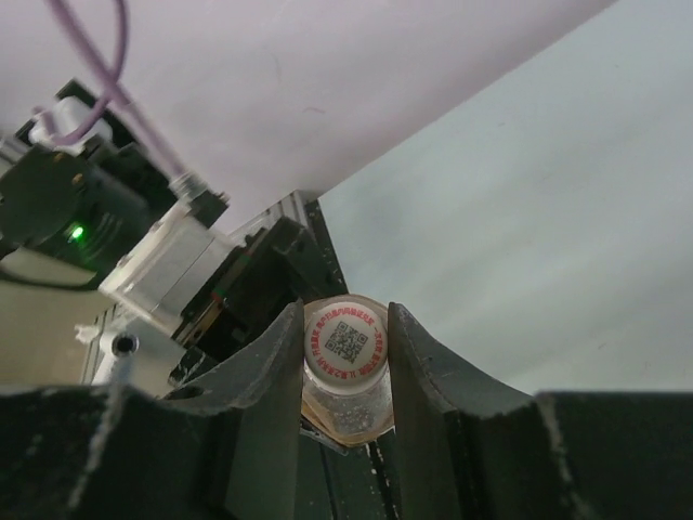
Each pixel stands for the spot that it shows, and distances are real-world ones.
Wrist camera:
> Between the spot at (x=422, y=85) and the spot at (x=147, y=21), how far is it? Answer in a sentence.
Taking depth into account, the spot at (x=147, y=21) and the spot at (x=422, y=85) are 44.5 centimetres apart.
> Find the depth of the spot at (x=123, y=341). Answer in a sentence.
The estimated depth of the spot at (x=123, y=341) from the camera is 81.1 centimetres.
> Taking the spot at (x=535, y=179) as the reference, how far behind it is the spot at (x=247, y=222) in depth? Answer in a sentence.
Along the optical axis, the spot at (x=247, y=222) is offset behind the spot at (x=535, y=179) by 30.2 centimetres.
> Determine the distance from the spot at (x=617, y=300) to the spot at (x=535, y=179). Answer in a sentence.
The 3D distance between the spot at (x=617, y=300) and the spot at (x=535, y=179) comes to 20.5 centimetres.
